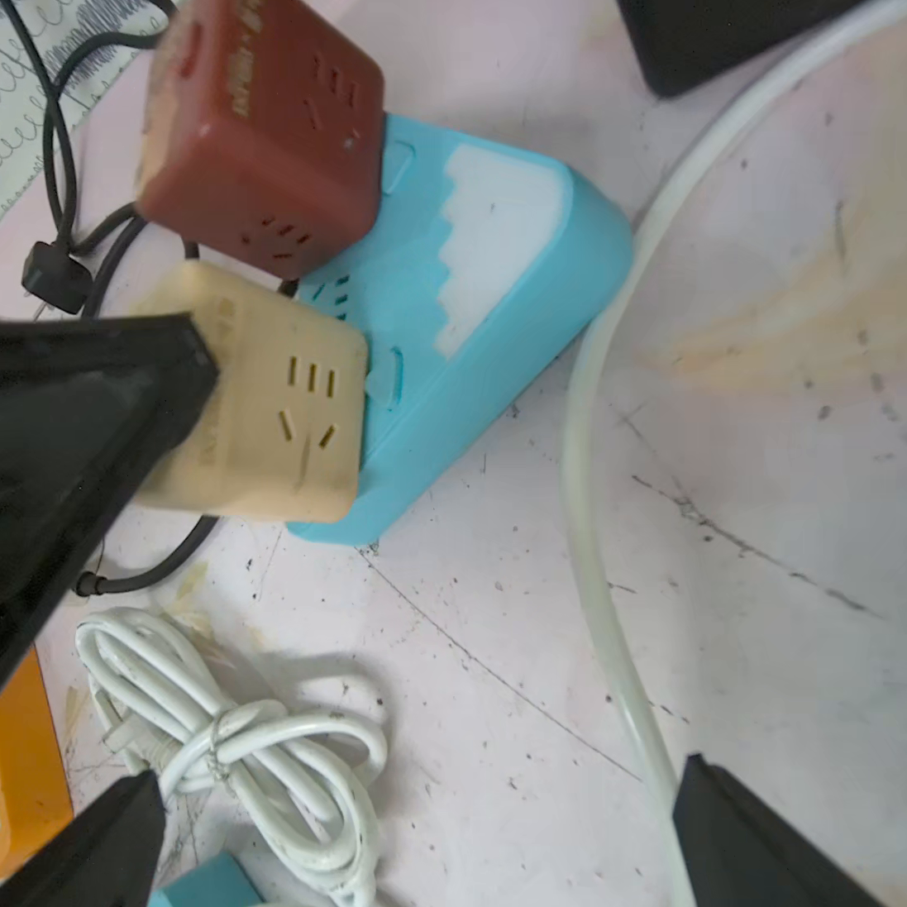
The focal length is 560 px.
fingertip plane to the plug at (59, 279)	292 millimetres
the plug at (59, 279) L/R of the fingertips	Left
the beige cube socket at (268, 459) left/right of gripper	Left
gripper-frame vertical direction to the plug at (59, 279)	Up
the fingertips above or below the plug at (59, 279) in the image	Below
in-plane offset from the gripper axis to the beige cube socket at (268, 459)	Left: 38 millimetres, up: 30 millimetres
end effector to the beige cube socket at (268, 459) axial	67 millimetres
